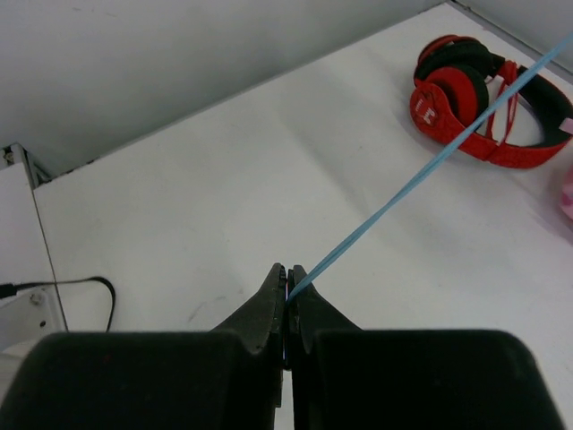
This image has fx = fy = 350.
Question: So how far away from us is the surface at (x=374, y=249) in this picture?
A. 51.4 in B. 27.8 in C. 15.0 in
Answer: C.

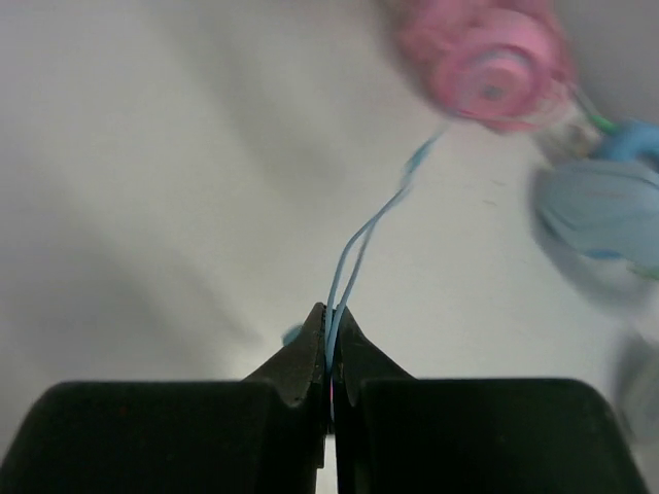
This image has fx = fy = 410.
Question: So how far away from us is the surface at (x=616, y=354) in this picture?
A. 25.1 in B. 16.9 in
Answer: B.

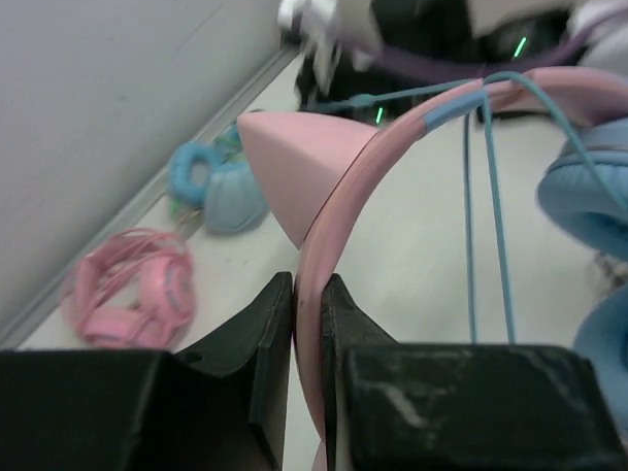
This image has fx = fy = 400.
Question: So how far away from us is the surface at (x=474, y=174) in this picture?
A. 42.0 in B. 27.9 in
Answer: B.

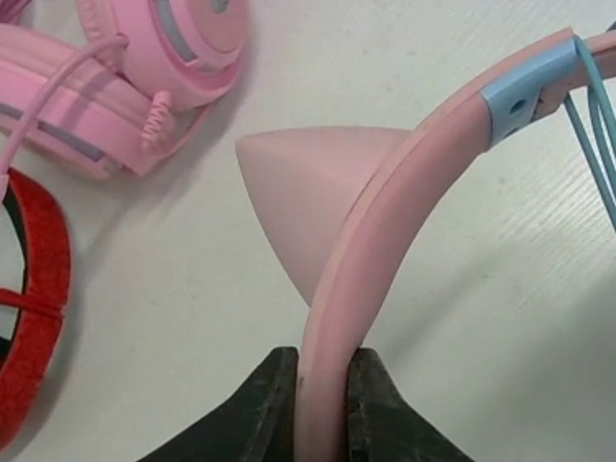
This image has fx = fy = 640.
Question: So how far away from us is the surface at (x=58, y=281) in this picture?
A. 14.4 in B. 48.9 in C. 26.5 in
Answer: A.

